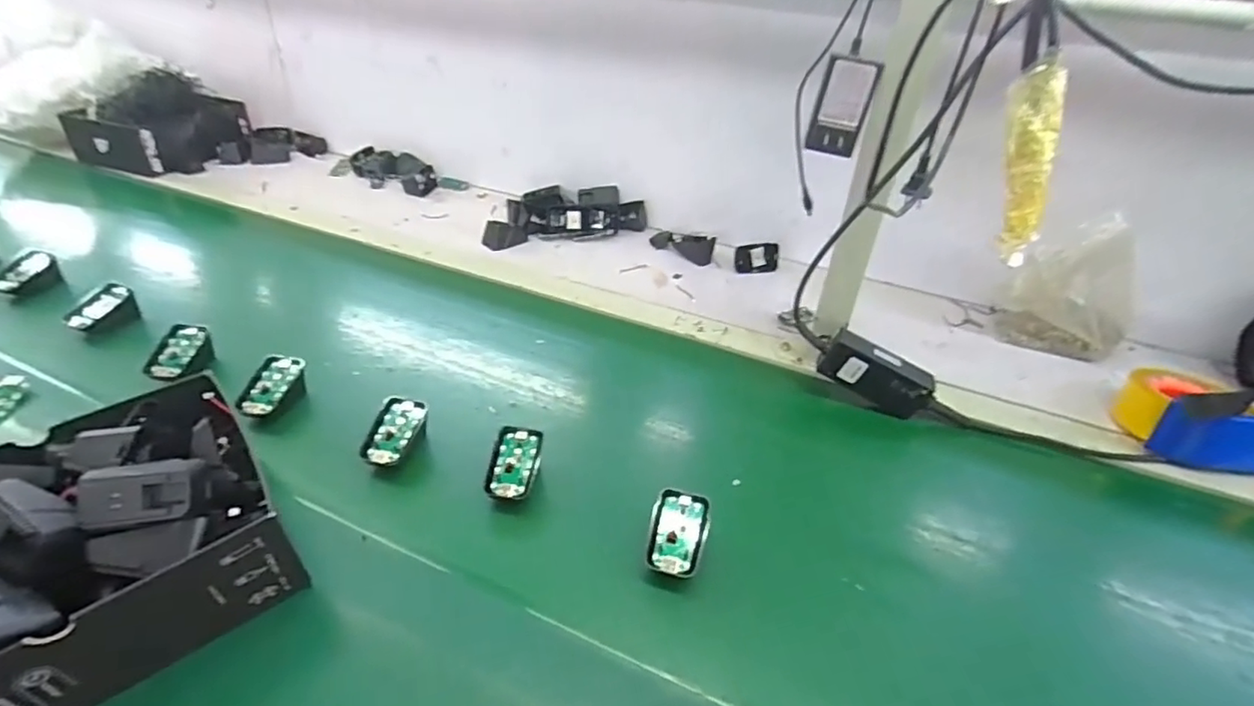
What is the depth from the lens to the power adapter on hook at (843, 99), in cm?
54.5
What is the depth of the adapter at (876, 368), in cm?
64.3
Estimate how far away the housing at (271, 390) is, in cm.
61.2
